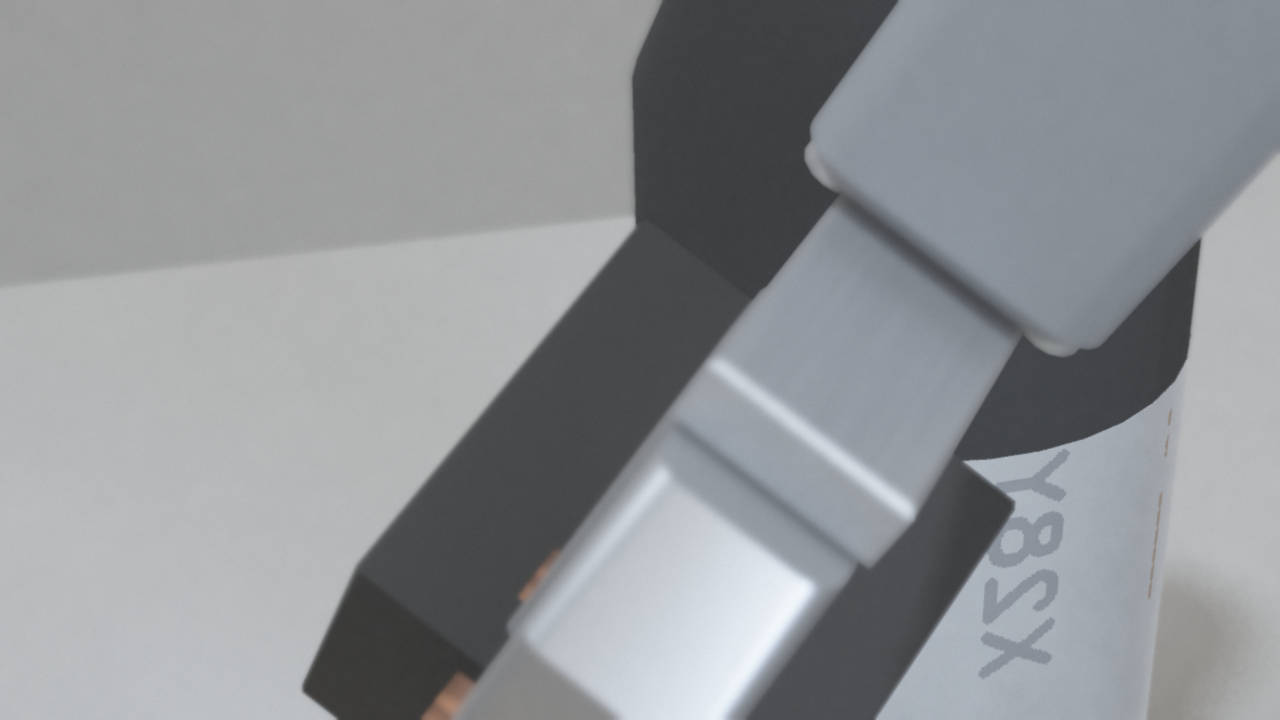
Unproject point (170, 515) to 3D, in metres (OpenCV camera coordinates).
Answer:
(-0.112, 0.037, 0.547)

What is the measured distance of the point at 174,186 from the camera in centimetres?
278.5

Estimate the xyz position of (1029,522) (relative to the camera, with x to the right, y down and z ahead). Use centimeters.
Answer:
(5.0, 2.1, 29.2)

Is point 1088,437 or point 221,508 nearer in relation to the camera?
point 1088,437

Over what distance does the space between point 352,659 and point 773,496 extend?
0.073 meters

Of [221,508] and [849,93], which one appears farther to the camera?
[221,508]

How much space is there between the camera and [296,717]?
480 millimetres

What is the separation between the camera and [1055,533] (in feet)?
0.967

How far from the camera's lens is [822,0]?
268 millimetres

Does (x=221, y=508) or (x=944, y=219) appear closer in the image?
(x=944, y=219)

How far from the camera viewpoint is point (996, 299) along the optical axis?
0.500 ft

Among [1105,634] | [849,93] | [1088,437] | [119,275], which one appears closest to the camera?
[849,93]

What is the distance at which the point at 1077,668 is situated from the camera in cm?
30.9

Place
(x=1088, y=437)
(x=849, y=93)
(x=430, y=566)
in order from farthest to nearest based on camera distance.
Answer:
(x=1088, y=437)
(x=430, y=566)
(x=849, y=93)

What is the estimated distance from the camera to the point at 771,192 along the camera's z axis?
0.898 ft

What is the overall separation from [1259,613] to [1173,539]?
3.2 cm

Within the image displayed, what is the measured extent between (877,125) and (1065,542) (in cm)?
15.8

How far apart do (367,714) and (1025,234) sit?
0.305 feet

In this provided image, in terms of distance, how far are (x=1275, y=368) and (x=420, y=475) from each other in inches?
8.79

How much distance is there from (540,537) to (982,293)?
0.051 m

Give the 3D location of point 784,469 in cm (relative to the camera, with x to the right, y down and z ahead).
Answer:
(0.9, 0.7, 14.0)

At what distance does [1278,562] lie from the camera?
1.710 ft

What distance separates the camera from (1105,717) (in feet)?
1.048
